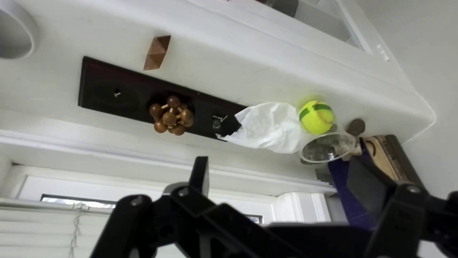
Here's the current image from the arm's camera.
Operator: Getting the wooden ball puzzle located at <171, 116> to the tennis ball located at <316, 116> means moving it which way on screen, right or left?
Robot: right
Operator: Is the width of the tennis ball located at <316, 116> greater than 4 cm?
Robot: yes
